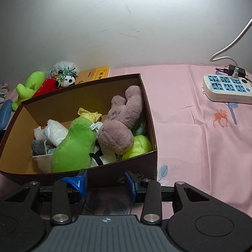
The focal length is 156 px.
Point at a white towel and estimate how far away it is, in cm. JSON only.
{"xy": [51, 133], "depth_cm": 34.8}
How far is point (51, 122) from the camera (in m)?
0.371
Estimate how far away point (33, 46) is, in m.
0.526
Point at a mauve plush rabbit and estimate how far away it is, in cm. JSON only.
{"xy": [120, 128], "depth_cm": 27.4}
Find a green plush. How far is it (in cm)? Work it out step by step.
Pixel: (74, 147)
Endpoints: (60, 142), (94, 149)
Span in pixels = sqrt((94 - 60)^2 + (149 - 142)^2) = 35 px
Physical span ≈ 6.7 cm
Distance from the camera = focal length * physical span / span in pixels = 156 * 6.7 / 35 = 29.9 cm
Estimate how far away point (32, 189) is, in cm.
7.8
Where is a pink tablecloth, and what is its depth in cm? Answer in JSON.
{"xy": [201, 145], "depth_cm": 29.7}
